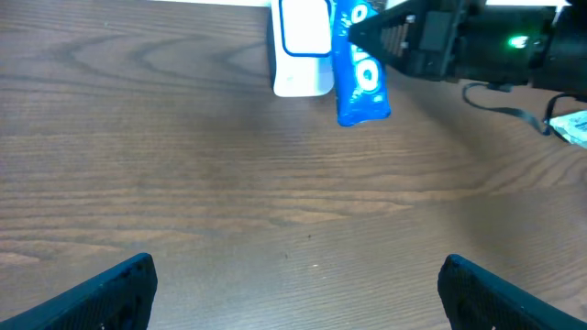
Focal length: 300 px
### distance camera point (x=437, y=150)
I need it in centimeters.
46.9 centimeters

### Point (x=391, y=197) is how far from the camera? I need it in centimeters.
42.2 centimeters

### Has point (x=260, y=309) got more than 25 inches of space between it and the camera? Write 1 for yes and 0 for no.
0

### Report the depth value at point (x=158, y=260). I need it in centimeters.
32.8 centimeters

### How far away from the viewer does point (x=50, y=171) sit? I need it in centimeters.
33.1 centimeters

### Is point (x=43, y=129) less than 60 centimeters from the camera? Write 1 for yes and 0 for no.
1

